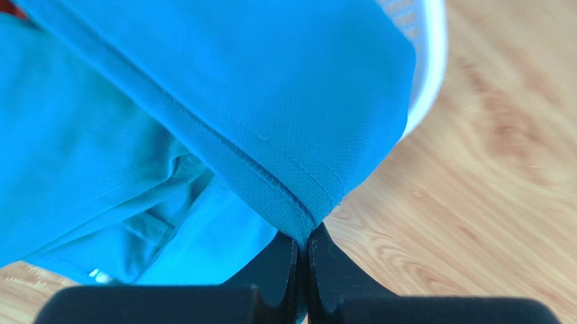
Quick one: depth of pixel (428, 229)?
378 mm

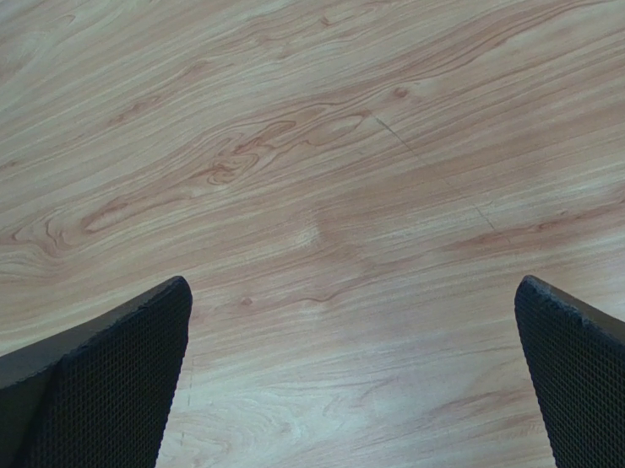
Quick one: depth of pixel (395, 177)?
360 mm

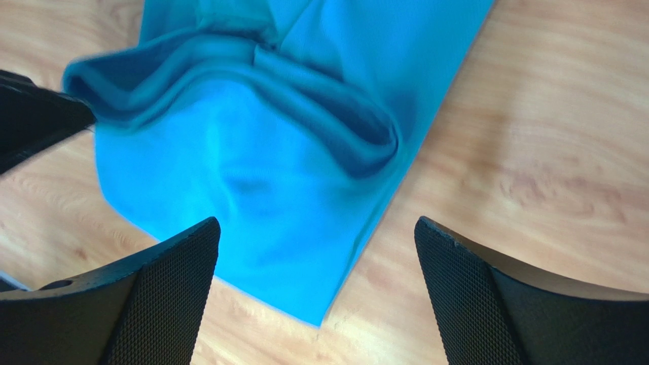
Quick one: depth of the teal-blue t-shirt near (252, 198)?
216 mm

